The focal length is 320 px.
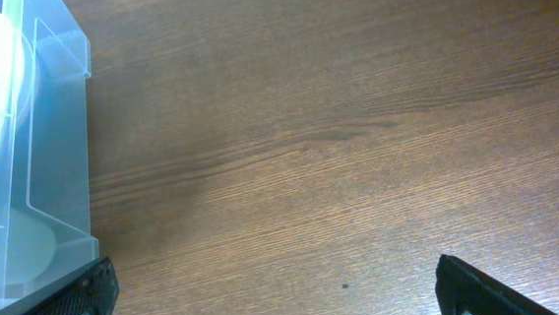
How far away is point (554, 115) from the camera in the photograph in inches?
13.41

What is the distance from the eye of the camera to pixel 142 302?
0.289m

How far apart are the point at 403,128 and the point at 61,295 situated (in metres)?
0.333

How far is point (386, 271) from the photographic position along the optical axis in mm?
290

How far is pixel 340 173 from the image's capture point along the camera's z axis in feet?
1.074

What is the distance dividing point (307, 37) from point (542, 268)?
334 millimetres

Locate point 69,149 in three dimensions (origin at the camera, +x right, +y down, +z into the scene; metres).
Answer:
(-0.208, -0.008, 0.307)

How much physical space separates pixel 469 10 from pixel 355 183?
0.902ft

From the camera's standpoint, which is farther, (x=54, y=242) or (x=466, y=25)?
(x=466, y=25)

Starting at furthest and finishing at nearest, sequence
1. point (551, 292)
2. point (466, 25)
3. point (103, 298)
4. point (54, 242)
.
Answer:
1. point (466, 25)
2. point (551, 292)
3. point (54, 242)
4. point (103, 298)

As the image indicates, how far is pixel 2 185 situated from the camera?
195mm

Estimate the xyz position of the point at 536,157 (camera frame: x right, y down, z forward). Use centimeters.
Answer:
(25.7, -0.1, 32.5)

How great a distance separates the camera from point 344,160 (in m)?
0.332

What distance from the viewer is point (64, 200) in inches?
10.92

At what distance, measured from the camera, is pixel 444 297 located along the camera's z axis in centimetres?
8.8

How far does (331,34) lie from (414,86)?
4.67 inches

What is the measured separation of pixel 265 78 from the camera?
37.8 centimetres

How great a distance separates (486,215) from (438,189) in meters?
0.047

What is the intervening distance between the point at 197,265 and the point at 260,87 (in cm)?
20.6

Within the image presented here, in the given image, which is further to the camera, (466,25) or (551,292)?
(466,25)

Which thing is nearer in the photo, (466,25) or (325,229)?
(325,229)

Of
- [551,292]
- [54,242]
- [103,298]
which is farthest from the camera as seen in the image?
[551,292]

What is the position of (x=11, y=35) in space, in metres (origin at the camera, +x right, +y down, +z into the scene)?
(-0.212, -0.096, 0.243)
